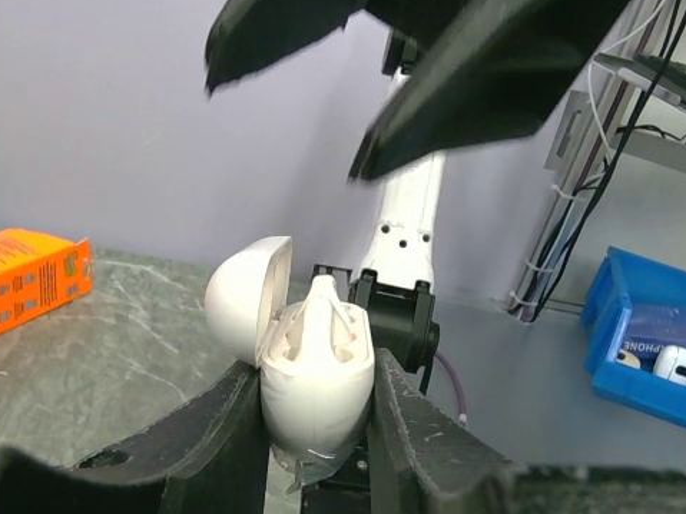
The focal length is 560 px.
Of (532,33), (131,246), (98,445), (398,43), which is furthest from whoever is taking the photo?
(131,246)

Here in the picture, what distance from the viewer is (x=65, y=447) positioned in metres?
0.44

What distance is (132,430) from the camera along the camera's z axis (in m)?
0.47

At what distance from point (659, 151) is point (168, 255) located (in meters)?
0.65

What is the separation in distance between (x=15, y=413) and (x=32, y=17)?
457 mm

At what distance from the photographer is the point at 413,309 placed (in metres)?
0.45

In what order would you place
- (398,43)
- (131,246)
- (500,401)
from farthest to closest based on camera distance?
(131,246) → (500,401) → (398,43)

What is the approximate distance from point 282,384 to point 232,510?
0.03 metres

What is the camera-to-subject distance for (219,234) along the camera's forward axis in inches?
30.50

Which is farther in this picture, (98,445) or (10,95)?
(10,95)

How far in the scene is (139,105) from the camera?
0.70m

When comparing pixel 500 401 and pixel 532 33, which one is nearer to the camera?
pixel 532 33

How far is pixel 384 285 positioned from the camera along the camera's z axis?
45.6 cm

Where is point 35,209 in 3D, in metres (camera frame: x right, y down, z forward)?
(-0.415, -0.063, 0.758)

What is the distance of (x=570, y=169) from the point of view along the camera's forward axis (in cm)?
72.0

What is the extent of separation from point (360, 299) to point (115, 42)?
17.99 inches

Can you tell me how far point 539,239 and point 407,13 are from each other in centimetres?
64.2

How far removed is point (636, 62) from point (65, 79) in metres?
0.65

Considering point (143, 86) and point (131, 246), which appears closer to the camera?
point (143, 86)

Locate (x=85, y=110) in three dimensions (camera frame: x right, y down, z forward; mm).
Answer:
(-319, -180, 703)

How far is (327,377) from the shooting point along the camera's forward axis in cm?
10.7

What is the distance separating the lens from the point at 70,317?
1.940ft

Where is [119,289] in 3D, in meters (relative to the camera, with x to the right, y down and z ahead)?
(-0.261, 0.039, 0.654)
